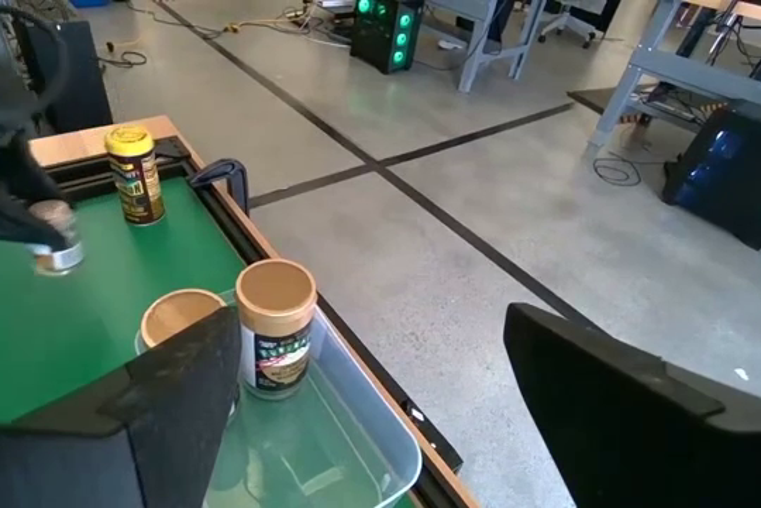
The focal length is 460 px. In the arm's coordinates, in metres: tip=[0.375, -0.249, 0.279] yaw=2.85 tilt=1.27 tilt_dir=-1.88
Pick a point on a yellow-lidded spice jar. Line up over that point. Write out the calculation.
Yellow-lidded spice jar: at (275, 284)
Going straight down, the gripper lands: below the image
Offset right in the image ~ -0.036 m
Offset up in the image ~ 0.177 m
Image right, in the arm's axes = (cos(yaw), sin(yaw)) = (cos(2.85), sin(2.85)) = (-0.958, 0.287)
Image up, in the arm's axes = (-sin(yaw), cos(yaw)) = (-0.287, -0.958)
Move = offset right * image right + offset up * image up = -0.036 * (-0.958, 0.287) + 0.177 * (-0.287, -0.958) = (-0.016, -0.180) m
Target = tip + move = (0.375, -0.249) + (-0.016, -0.180) = (0.359, -0.429) m
Length of the move = sqrt((-0.016)**2 + (-0.180)**2) = 0.181 m
Lined up before moving (within 0.02 m)? 0.181 >= 0.02, so no
